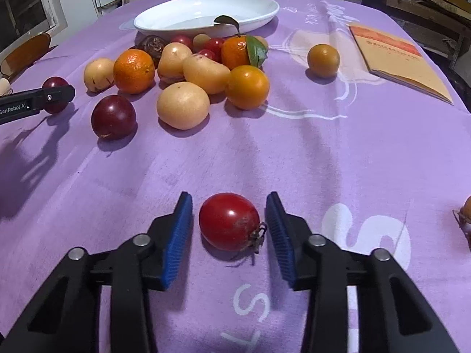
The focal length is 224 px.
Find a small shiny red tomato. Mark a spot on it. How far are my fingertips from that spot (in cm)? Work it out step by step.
Where the fingertips would meet: at (229, 205), depth ≈ 12.9 cm
Small shiny red tomato: at (229, 221), depth ≈ 10.5 cm
Ahead = object depth - fingertip depth = 10.5 - 12.9 = -2.4 cm
Right of the fingertips ≈ 0.0 cm
Down from the fingertips ≈ 0.2 cm
Total distance = sqrt(ahead^2 + right^2 + down^2) = sqrt((-2.4)^2 + 0.0^2 + 0.2^2) = 2.4 cm
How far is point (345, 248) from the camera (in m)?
0.11
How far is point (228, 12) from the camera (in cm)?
39.0
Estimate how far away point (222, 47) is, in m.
0.23
